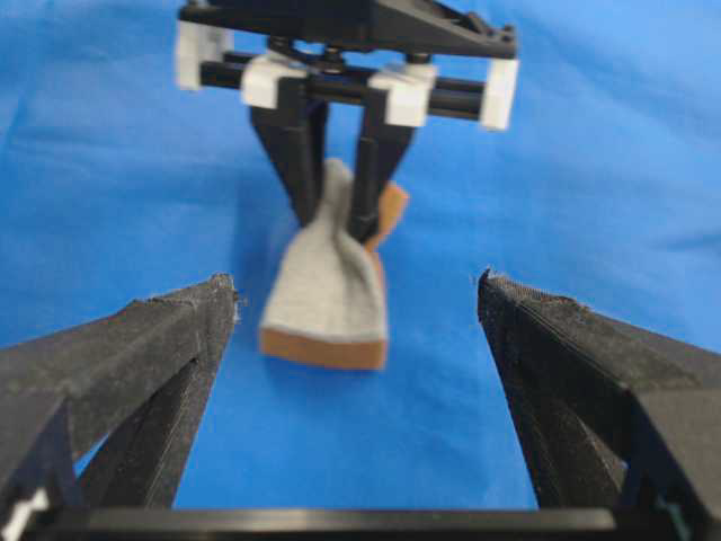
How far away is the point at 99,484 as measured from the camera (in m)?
0.125

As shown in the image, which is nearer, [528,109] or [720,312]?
[720,312]

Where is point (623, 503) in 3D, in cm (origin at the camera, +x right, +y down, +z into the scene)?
(3.6, 3.1, 9.4)

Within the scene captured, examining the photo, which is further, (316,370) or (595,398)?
(316,370)

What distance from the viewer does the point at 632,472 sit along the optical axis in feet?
0.298

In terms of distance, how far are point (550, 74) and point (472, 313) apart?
0.191m

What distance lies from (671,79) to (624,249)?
0.151 metres

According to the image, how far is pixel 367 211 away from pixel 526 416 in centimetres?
18.1

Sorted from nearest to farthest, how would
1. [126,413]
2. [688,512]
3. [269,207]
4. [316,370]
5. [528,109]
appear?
[688,512] < [126,413] < [316,370] < [269,207] < [528,109]

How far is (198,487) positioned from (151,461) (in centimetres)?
19.3

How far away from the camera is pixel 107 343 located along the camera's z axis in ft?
0.373

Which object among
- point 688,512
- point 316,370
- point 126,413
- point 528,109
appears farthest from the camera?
point 528,109

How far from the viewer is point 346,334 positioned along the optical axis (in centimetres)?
30.6

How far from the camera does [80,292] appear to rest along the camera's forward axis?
1.157 ft

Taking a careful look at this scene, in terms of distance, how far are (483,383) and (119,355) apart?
26.2cm

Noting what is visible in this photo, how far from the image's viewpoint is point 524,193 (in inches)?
16.23

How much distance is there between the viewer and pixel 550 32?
0.486 m

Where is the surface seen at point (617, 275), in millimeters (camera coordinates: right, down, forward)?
(146, 5, 388)

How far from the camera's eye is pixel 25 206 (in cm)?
37.5

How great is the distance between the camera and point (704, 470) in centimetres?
8.7

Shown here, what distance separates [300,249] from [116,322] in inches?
8.00

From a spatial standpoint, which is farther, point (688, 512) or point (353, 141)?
point (353, 141)

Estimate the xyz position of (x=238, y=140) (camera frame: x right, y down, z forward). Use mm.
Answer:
(-63, -72, 412)
